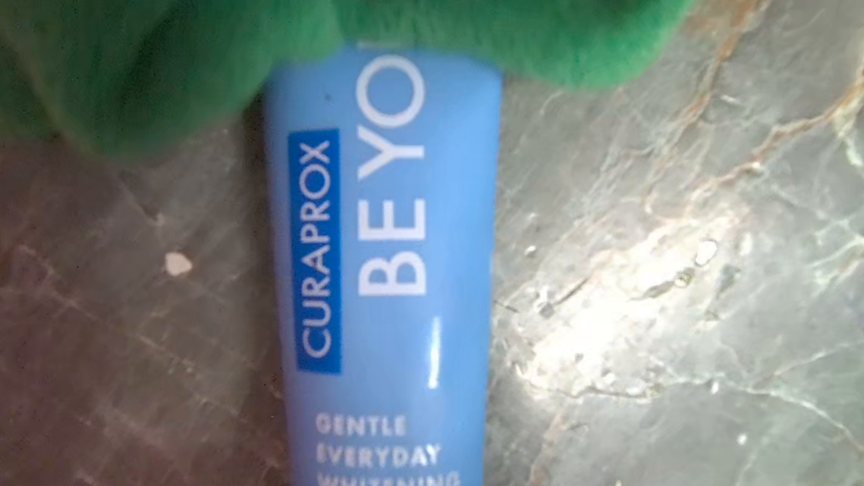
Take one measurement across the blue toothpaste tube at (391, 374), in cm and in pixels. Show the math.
Physical size ≈ 3.0 cm
Edges: (284, 374), (487, 374)
Apparent size = 487 - 284 = 203 px
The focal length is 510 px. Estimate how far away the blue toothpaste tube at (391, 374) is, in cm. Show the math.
Distance from the camera = focal length × physical size / apparent size = 510 × 3.0 / 203 = 7.5 cm
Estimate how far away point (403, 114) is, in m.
0.072
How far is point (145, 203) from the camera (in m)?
0.092
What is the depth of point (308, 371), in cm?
7.2
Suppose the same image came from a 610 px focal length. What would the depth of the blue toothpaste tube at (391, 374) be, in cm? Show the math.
Distance from the camera = focal length × physical size / apparent size = 610 × 3.0 / 203 = 9.0 cm
